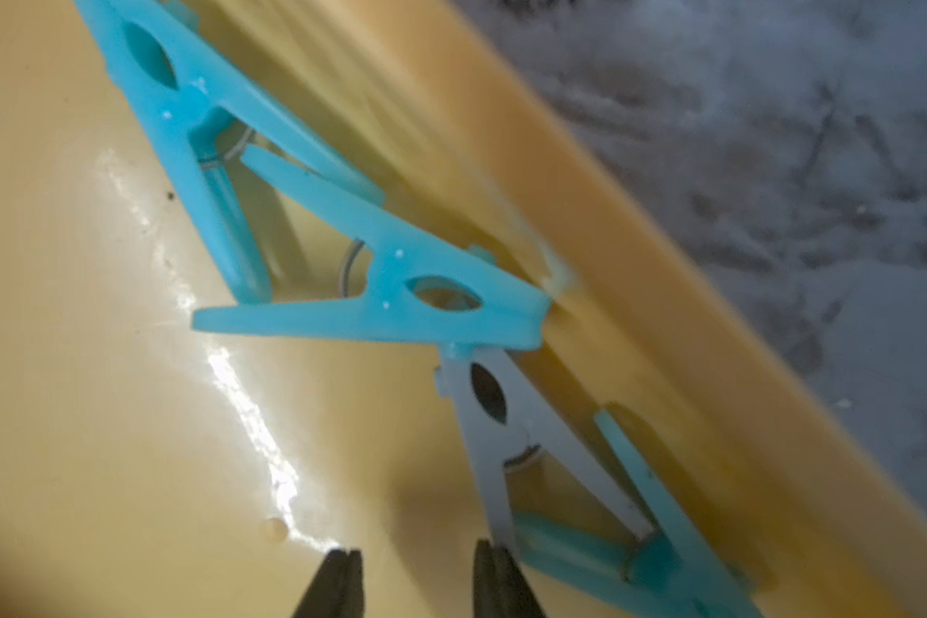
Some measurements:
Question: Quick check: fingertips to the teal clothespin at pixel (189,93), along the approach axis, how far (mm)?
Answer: 25mm

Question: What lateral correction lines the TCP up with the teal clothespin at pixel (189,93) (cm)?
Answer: left: 3.7cm

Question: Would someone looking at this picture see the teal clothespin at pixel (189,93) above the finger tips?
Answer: yes

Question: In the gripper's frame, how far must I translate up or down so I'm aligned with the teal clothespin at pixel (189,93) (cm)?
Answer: up: 7.3cm

